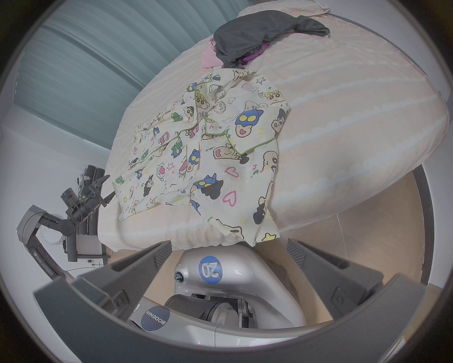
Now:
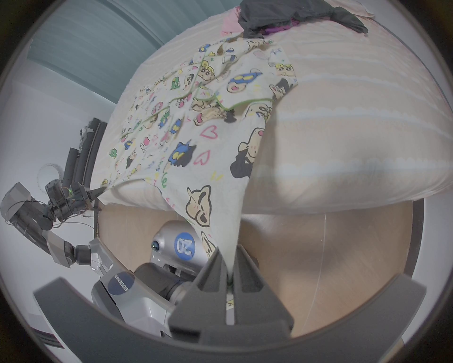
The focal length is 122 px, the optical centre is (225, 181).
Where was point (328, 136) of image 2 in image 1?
[328, 152]
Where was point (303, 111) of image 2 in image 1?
[302, 135]
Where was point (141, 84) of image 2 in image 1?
[134, 128]
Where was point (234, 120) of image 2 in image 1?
[248, 159]
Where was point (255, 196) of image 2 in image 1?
[281, 219]
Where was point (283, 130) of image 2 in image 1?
[290, 156]
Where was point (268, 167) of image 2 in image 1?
[286, 192]
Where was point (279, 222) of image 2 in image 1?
[296, 232]
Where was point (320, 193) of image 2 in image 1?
[333, 201]
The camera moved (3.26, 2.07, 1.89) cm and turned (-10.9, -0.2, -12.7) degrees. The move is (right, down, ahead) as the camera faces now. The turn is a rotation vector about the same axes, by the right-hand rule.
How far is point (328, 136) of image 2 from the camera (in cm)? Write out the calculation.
Same point in image 1: (328, 152)
Lens distortion: too large to triangulate
Depth by eye ~ 11.7 cm
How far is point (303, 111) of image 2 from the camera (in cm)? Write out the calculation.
Same point in image 1: (302, 135)
Lens distortion: too large to triangulate
Depth by eye ~ 13.5 cm
